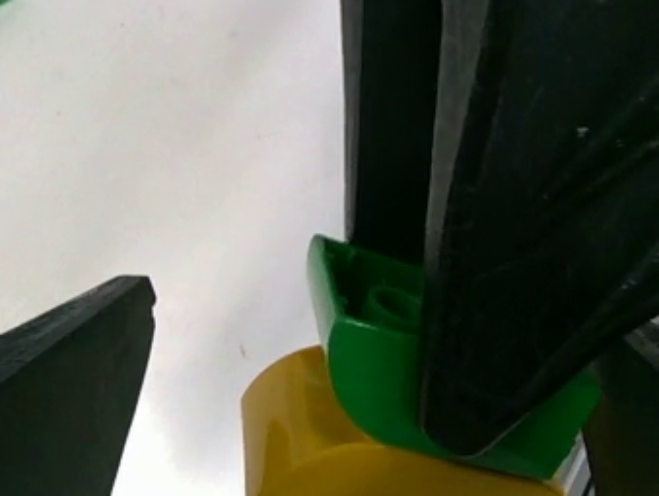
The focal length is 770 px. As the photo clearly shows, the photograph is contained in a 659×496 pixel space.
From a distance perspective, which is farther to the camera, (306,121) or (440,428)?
(306,121)

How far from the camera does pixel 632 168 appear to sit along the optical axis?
0.320 ft

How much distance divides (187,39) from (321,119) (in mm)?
73

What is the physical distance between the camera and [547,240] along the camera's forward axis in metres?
0.10

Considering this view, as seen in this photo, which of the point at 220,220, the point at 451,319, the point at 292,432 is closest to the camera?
the point at 451,319

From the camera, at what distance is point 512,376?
110mm

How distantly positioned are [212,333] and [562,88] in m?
0.27

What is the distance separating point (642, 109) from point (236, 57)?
291mm

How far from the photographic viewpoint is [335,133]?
36.4 centimetres

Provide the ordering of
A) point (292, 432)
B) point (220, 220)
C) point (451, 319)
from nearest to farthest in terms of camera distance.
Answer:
point (451, 319) → point (292, 432) → point (220, 220)

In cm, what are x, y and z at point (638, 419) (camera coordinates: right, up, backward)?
(4.4, -2.4, -10.5)

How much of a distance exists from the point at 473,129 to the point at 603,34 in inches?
0.79

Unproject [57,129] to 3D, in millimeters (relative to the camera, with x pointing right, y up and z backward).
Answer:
(-120, 53, -346)

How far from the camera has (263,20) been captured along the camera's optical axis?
14.55 inches

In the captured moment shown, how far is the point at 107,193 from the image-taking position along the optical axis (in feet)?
1.13

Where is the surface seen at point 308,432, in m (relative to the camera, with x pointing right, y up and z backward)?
(-0.003, -0.029, -0.123)

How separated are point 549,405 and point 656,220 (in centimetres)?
3.7

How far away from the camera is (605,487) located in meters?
0.12

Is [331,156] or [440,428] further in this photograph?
[331,156]

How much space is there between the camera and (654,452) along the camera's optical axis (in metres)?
0.10

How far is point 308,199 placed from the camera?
355mm

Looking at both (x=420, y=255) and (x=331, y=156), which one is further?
(x=331, y=156)
